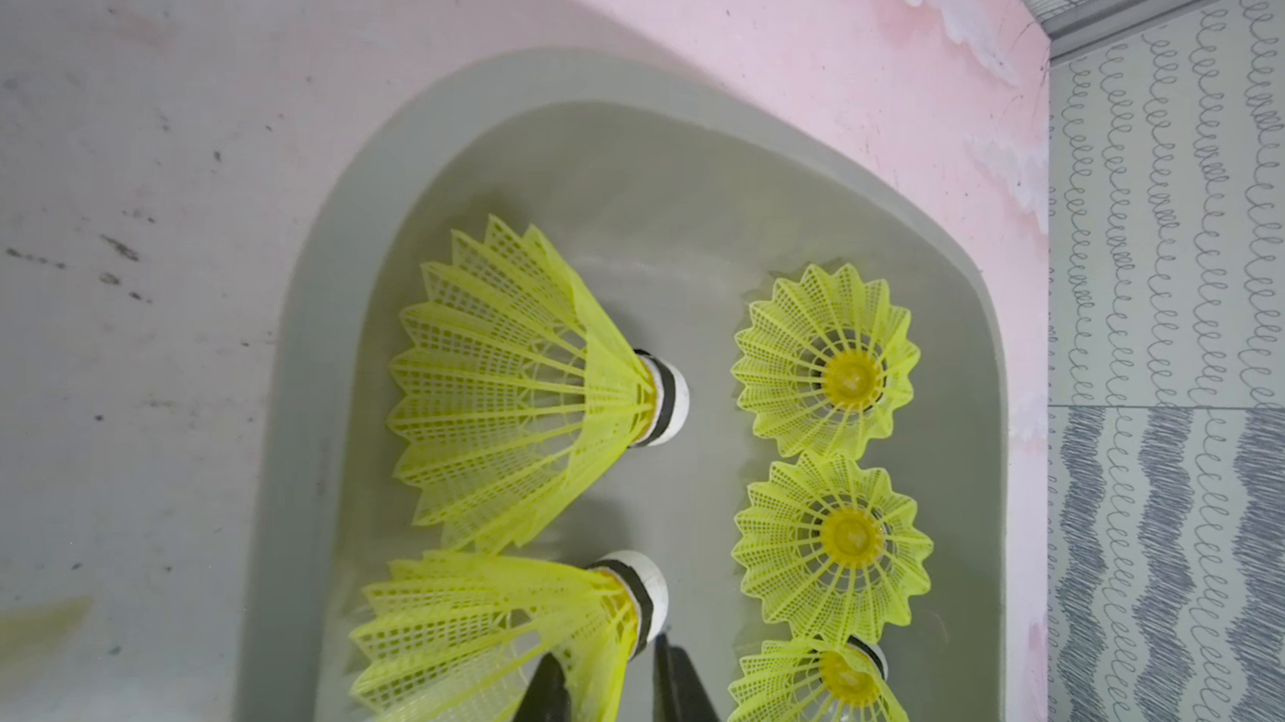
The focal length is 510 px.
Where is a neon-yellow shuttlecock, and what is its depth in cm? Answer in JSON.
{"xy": [829, 355], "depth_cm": 19.3}
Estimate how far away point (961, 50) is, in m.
0.339
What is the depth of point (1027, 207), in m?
0.418
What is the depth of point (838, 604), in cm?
19.3
